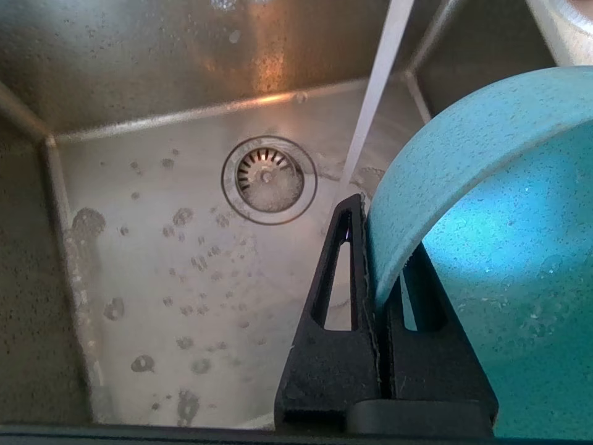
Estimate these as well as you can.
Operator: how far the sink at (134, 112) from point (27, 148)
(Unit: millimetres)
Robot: 115
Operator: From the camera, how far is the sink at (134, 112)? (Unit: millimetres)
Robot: 481
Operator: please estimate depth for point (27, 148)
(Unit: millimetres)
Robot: 418
